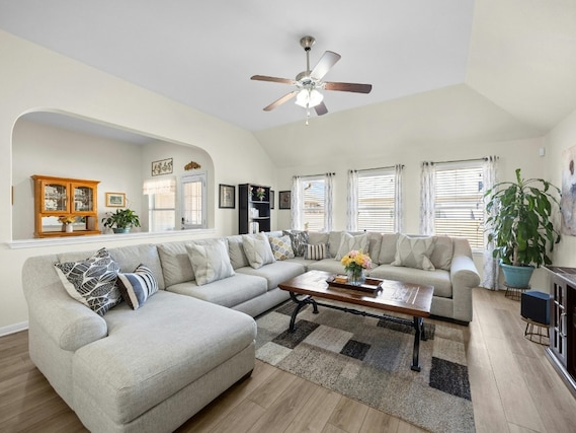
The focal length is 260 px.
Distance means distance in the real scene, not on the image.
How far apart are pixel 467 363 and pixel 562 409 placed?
0.56m

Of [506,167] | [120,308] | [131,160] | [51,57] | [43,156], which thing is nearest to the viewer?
[120,308]

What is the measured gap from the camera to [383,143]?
4987 millimetres

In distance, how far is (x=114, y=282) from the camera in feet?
6.61

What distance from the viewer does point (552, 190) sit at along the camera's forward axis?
3.70 m

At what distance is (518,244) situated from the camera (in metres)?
3.63

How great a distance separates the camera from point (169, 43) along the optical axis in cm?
272

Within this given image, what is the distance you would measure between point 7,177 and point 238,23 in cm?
278

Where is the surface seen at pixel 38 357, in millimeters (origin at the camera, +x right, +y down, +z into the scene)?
(-1826, 1031, 1891)

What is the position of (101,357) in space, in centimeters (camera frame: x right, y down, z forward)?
(-98, 74, 136)

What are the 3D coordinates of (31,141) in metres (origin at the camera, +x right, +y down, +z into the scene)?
(-4.84, -1.41, 4.87)

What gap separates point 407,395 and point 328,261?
2.40 m

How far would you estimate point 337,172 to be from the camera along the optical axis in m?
5.80

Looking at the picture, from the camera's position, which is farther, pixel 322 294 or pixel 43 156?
pixel 43 156

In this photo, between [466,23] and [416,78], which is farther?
[416,78]

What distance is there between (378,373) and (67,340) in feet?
6.83

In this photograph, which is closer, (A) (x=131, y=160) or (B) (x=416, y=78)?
(B) (x=416, y=78)

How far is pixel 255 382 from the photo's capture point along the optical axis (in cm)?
192

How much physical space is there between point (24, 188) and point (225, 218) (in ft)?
12.2

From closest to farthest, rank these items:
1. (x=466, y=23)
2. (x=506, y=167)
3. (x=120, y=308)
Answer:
(x=120, y=308) < (x=466, y=23) < (x=506, y=167)

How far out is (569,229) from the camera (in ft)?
10.2

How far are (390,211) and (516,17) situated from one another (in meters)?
3.48

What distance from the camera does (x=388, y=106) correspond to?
14.0ft
